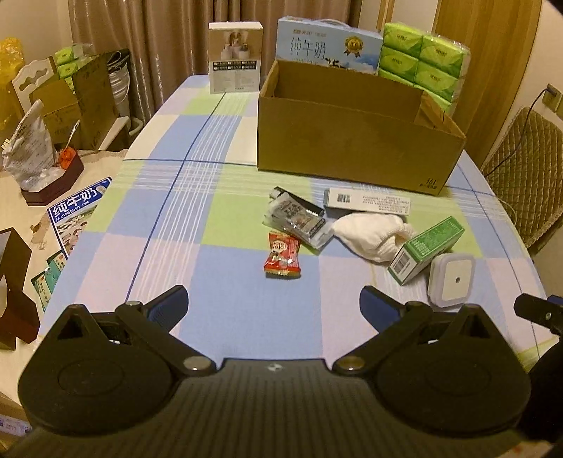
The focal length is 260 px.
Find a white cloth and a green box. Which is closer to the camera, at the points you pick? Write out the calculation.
White cloth: at (376, 237), depth ≈ 29.2 cm
Green box: at (417, 253), depth ≈ 26.3 cm
Depths: 26.3 < 29.2
Closer to the camera: green box
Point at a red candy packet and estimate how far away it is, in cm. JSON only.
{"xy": [282, 261], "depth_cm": 29.5}
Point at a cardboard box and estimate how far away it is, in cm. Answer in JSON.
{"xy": [333, 123], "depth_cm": 34.3}
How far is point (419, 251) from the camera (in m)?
0.265
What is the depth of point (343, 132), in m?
0.354
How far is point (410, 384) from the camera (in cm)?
4.7
